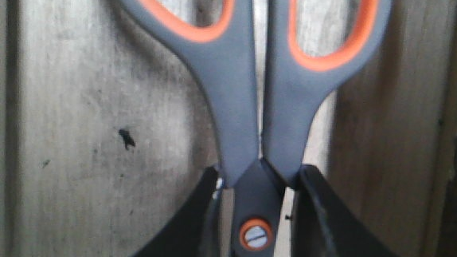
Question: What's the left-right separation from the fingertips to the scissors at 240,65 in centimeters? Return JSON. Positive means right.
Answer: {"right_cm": -0.5}

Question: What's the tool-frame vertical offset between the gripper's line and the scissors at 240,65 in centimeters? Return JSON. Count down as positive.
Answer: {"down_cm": -4.0}

